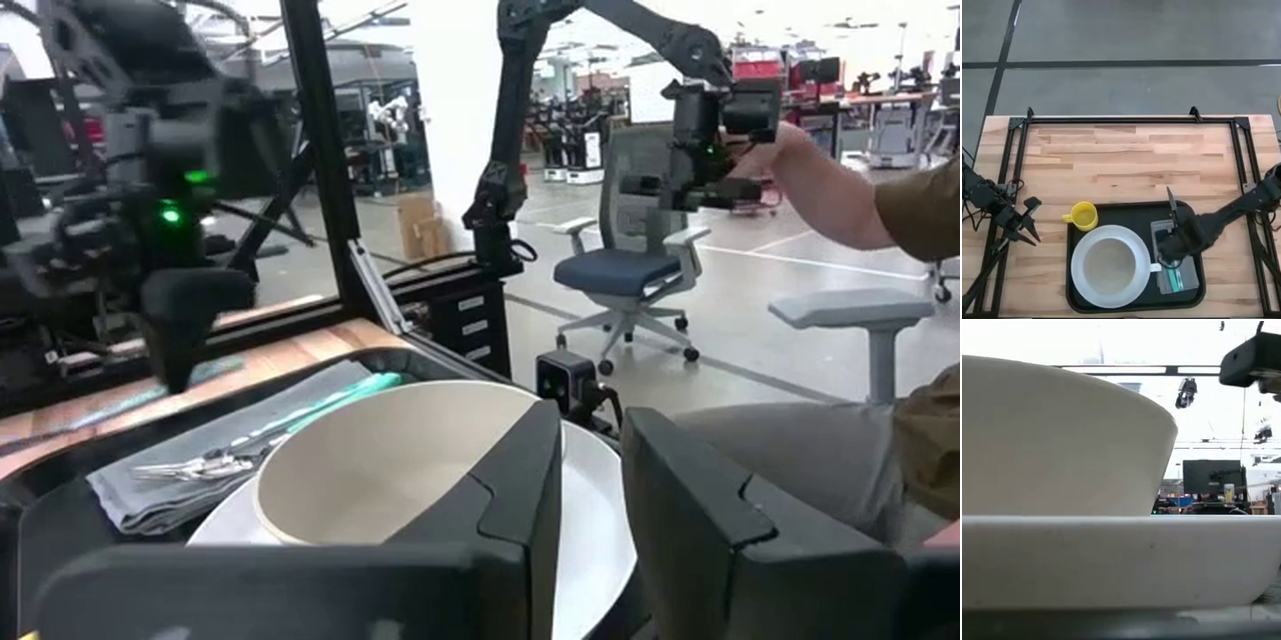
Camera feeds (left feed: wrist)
| lateral correction for the bowl near (383, 465) | 0.117 metres left |
| Vertical direction from the gripper's centerline to the bowl near (383, 465) in wrist view | Down |
| distance camera to the bowl near (383, 465) | 0.392 metres |
